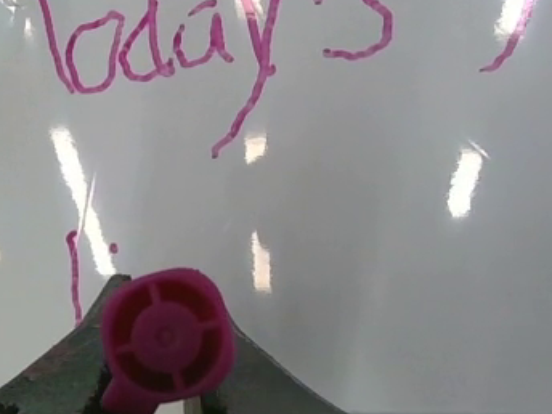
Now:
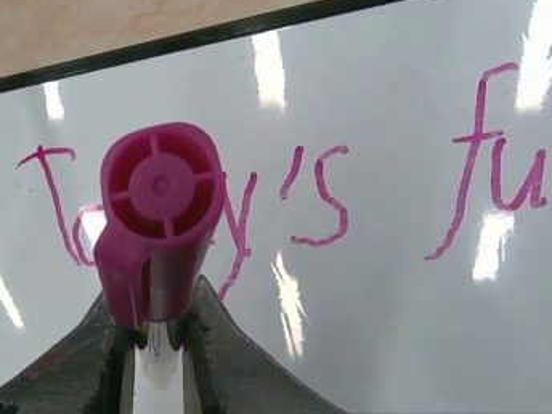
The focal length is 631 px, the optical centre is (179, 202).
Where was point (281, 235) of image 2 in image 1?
[312, 47]
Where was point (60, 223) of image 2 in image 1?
[51, 44]
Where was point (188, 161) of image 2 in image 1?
moved
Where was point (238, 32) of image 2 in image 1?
out of view
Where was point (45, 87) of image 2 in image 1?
out of view
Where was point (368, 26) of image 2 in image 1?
out of view
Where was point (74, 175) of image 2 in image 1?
out of view
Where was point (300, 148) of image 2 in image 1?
out of view
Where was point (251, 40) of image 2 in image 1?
out of view
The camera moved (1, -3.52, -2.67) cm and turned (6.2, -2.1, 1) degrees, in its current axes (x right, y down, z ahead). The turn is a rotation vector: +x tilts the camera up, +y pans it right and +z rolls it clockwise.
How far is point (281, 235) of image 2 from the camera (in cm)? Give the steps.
In image 1: (312, 47)
Lens distortion: small
Without the rotation = (312, 47) rotated by (-6.2, 2.1, -1) degrees = (331, 114)
Shift in y = 114 − 235 = -121 px
Pixels from centre = 114 − 202 = -88 px
Depth = (focal length × move down − pixels from centre × move ahead) ÷ shift = (631 × (-3.52) − (-88) × (-2.67)) ÷ (-121) = (-2221.12 − 234.96) ÷ (-121) = -2456.08 ÷ (-121) = 20.3 cm
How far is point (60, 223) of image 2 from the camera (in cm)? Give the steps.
In image 1: (51, 44)
Lens distortion: small
Without the rotation = (51, 44) rotated by (-6.2, 2.1, -1) degrees = (75, 118)
Shift in y = 118 − 223 = -105 px
Pixels from centre = 118 − 202 = -84 px
Depth = (focal length × move down − pixels from centre × move ahead) ÷ shift = (631 × (-3.52) − (-84) × (-2.67)) ÷ (-105) = (-2221.12 − 224.28) ÷ (-105) = -2445.4 ÷ (-105) = 23.3 cm
